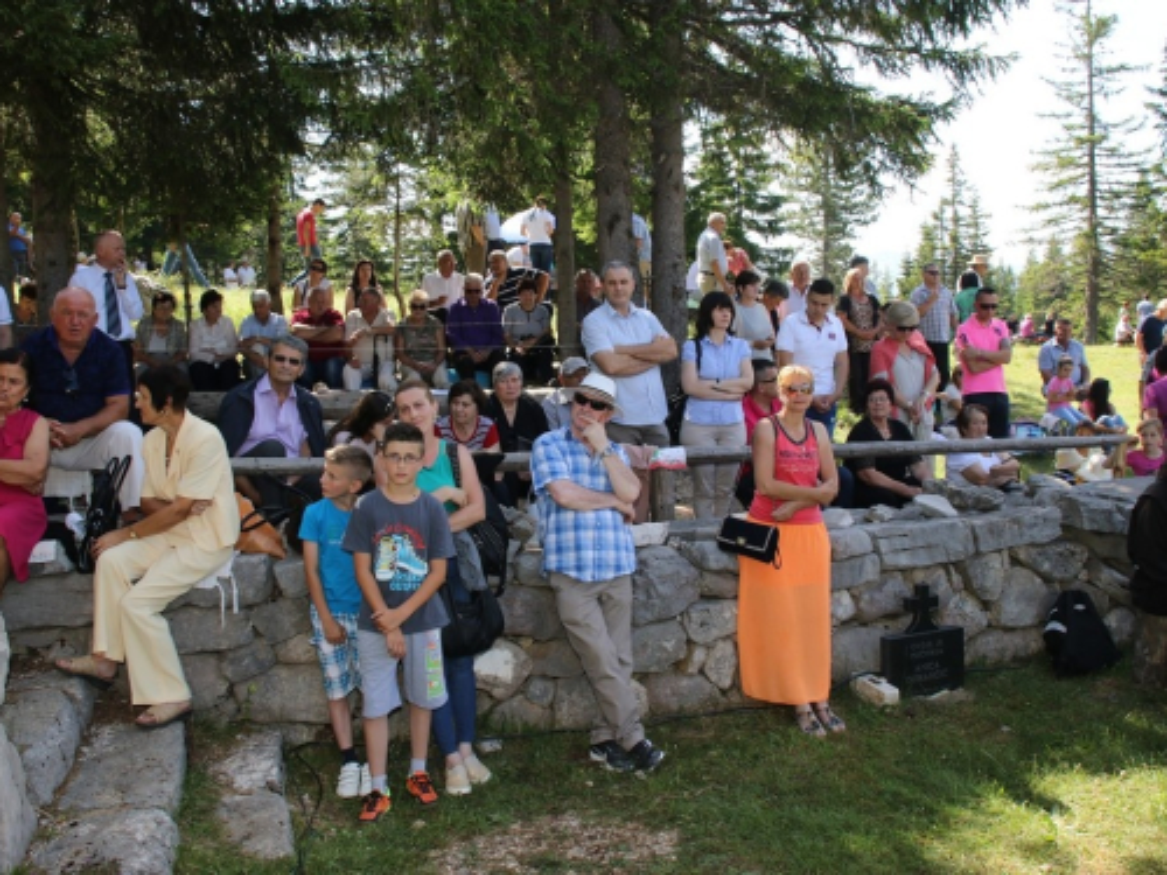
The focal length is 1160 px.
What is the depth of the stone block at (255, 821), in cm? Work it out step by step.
Endpoints: (216, 817), (291, 817)
True size ≈ 27.7 cm
Size in the image = 291 - 216 = 75 px
Distance from the camera = focal length × true size / size in the image = 1160 × 27.7 / 75 = 428.4 cm
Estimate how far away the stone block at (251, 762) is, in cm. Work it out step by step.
Endpoints: (209, 770), (283, 770)
True size ≈ 30.8 cm
Size in the image = 283 - 209 = 74 px
Distance from the camera = focal length × true size / size in the image = 1160 × 30.8 / 74 = 482.8 cm
